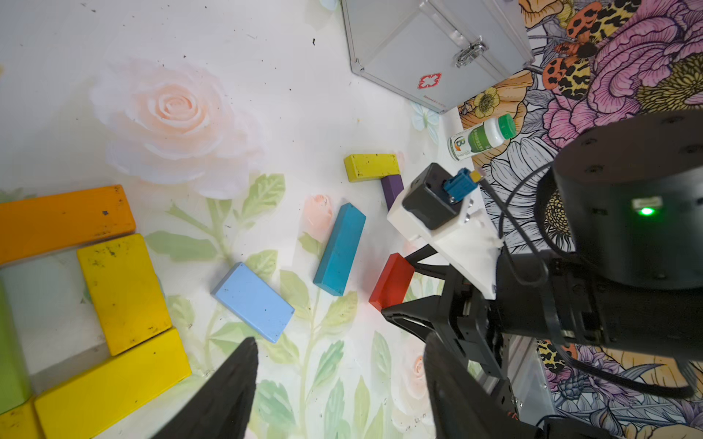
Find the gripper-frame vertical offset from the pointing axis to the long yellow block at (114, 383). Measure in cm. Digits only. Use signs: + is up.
-5.1

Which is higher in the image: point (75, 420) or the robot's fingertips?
the robot's fingertips

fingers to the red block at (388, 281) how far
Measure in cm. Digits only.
17.4

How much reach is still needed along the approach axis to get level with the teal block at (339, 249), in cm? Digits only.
14.7

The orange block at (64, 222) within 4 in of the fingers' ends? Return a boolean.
false

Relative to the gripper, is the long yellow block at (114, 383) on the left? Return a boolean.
true

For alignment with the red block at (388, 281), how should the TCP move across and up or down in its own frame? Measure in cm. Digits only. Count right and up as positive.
[4.7, -9.1]

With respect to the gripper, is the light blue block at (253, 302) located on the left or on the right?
left

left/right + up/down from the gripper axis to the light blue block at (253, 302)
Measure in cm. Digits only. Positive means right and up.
[-6.9, -5.4]

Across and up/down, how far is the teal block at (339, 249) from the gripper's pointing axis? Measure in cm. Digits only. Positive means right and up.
[-0.4, -5.7]

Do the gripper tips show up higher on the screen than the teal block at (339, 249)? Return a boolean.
false

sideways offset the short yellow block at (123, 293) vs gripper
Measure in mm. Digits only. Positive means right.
-130

